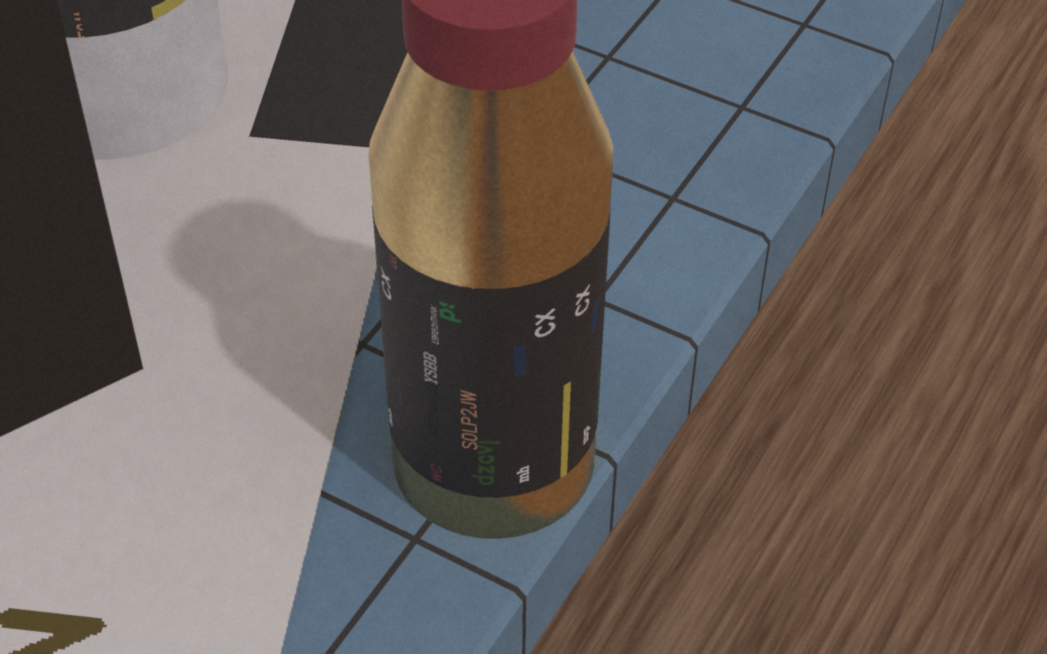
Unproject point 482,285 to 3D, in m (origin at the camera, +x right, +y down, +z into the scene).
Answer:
(-0.008, -0.008, 0.324)

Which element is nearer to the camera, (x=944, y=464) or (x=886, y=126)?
(x=944, y=464)

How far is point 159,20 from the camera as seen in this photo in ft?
1.433

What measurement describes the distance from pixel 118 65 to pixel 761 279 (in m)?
0.170

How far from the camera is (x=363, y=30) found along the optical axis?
0.496 metres

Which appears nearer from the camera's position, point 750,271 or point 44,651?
point 44,651

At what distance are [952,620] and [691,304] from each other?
881 millimetres

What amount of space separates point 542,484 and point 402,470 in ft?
0.106

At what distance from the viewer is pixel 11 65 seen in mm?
206

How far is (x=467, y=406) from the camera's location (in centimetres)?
35.0

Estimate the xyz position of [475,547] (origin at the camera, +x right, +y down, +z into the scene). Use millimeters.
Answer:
(-10, 47, 382)

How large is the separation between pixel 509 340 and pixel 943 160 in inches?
50.66

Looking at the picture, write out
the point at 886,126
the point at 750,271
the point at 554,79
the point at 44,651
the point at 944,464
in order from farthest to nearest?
the point at 886,126
the point at 944,464
the point at 750,271
the point at 44,651
the point at 554,79

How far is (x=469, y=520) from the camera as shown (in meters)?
0.379

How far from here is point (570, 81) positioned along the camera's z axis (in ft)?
1.019

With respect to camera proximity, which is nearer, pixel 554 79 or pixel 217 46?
pixel 554 79

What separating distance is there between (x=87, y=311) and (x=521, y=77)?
3.64 inches

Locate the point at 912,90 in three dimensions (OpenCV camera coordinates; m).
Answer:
(0.354, -0.216, 1.621)

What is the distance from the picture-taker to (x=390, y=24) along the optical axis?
0.498 metres

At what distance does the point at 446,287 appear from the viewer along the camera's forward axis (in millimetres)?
326

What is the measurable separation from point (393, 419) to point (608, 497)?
0.058m

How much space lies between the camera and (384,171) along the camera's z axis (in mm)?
320

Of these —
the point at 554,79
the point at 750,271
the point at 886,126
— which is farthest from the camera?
the point at 886,126
